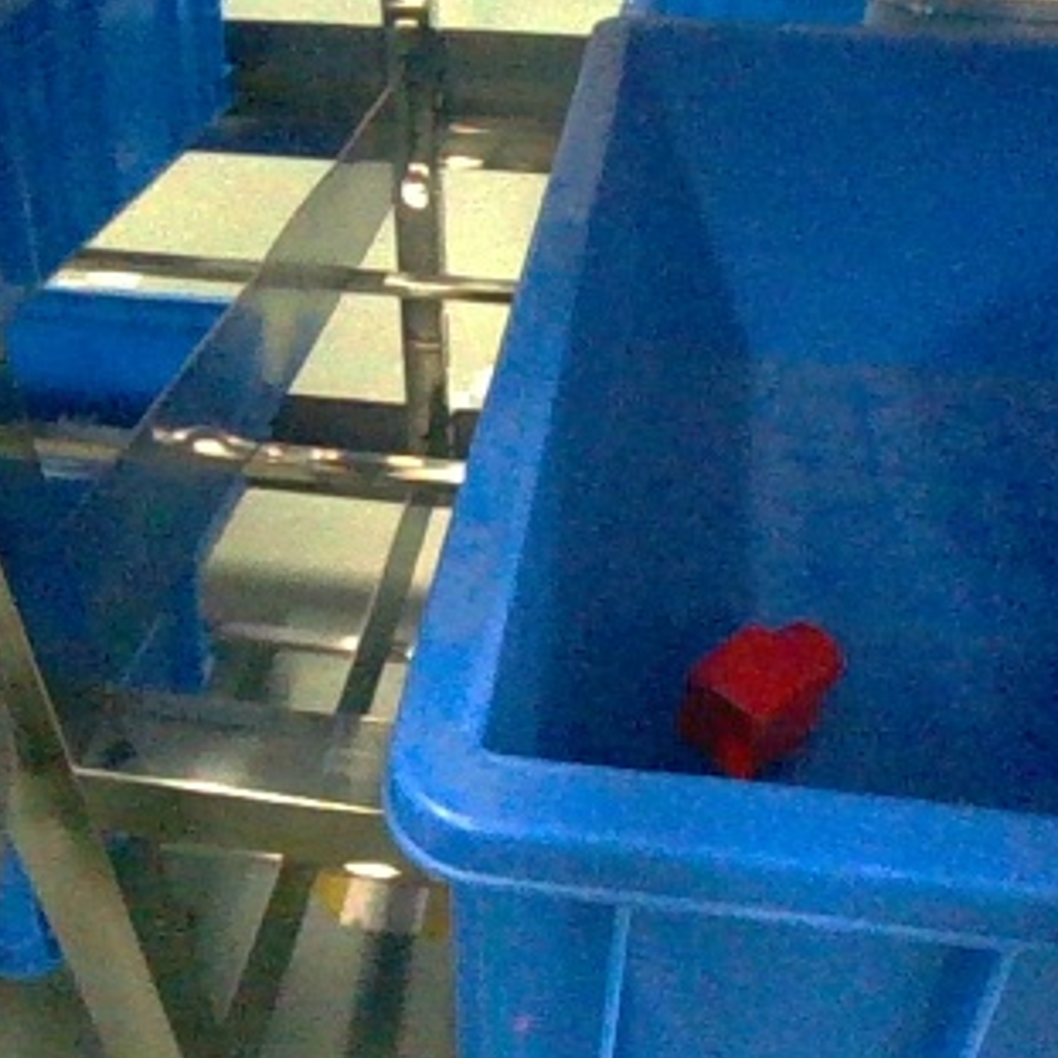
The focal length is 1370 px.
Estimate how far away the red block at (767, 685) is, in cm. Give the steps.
True size ≈ 6.0 cm
Edges: (700, 753), (823, 630)
Size in the image = √((823 − 700)² + (753 − 630)²) = 174 px
Distance from the camera = focal length × true size ÷ size in the image = 1370 × 6.0 ÷ 174 = 47.2 cm
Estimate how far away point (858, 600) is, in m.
0.557
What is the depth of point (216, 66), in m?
1.066
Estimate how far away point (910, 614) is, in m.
0.550
